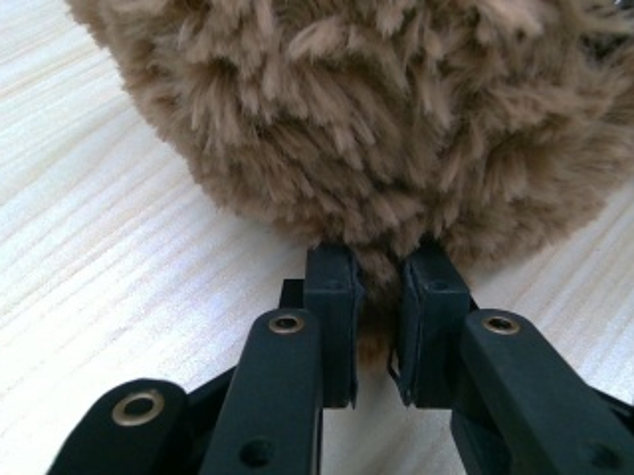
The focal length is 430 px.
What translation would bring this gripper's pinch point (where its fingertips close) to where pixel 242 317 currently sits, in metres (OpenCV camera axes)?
(-0.033, 0.014, 0.003)

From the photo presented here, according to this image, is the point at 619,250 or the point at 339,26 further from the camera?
the point at 619,250

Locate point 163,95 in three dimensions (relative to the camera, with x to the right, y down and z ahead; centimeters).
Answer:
(-2.7, -2.5, 7.6)

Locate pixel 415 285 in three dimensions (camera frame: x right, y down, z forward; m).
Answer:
(0.018, 0.009, 0.078)

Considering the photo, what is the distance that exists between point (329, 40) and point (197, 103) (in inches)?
0.97

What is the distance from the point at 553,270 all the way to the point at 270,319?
0.085m

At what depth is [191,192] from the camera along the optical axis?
0.141 m

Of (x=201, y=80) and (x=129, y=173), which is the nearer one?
(x=201, y=80)

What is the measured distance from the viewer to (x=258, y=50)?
2.54 inches

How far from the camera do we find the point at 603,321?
10.6cm

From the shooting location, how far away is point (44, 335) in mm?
119

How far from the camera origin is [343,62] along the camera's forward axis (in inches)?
2.55

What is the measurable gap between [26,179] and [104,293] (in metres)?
0.060

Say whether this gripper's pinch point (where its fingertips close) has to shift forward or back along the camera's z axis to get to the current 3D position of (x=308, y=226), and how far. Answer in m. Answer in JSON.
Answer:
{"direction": "back", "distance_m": 0.027}

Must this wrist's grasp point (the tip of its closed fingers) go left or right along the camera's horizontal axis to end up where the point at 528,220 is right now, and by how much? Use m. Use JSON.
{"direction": "right", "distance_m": 0.029}

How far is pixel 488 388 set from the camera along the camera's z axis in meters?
0.060

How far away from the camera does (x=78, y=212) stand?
141mm

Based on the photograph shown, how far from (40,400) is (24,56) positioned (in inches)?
6.20

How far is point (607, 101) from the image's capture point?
0.068m

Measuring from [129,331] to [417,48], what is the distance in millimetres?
100

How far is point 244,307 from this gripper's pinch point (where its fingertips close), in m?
0.035

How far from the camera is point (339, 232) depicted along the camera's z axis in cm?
8.6

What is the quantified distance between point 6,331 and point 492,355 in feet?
0.413

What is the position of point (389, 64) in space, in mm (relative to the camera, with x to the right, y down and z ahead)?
(11, -26, 63)

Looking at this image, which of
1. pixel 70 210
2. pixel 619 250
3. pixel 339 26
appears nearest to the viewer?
pixel 339 26

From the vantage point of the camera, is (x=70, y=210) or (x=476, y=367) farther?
(x=70, y=210)

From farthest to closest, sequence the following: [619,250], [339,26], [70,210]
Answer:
1. [70,210]
2. [619,250]
3. [339,26]
